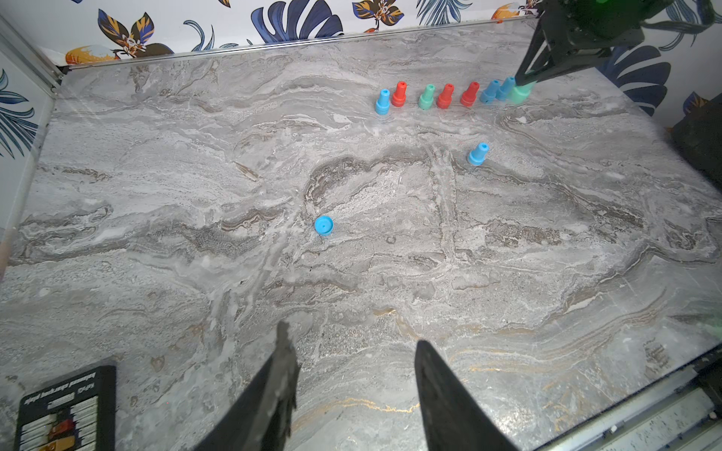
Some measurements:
Operator: Check the distance from my fingertips to the blue cap @ (324, 224). In centimeters, please. Just the number.
Robot: 26.5
